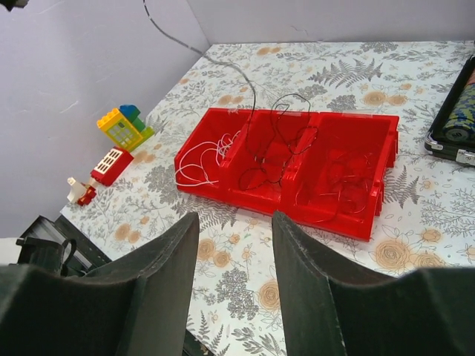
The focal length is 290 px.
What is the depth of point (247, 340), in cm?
39.2
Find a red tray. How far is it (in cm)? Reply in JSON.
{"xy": [314, 167], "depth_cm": 47.3}
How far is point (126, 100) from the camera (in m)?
0.865
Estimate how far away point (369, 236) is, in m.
0.376
